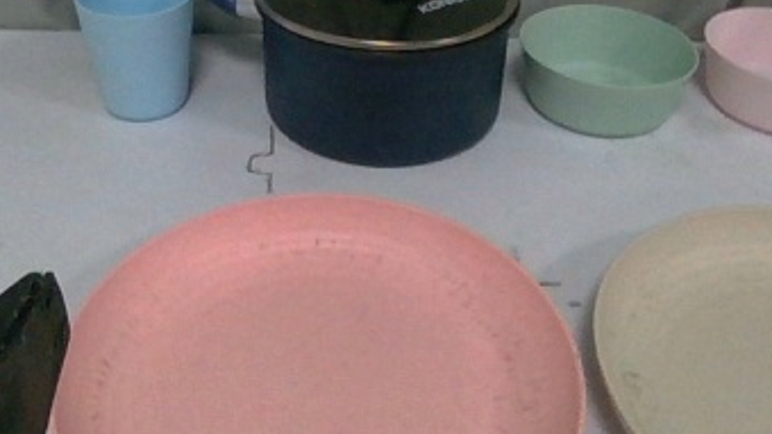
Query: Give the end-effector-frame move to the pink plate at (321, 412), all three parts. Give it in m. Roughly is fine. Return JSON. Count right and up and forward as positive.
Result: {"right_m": -0.01, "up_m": -0.26, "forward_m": 0.20}
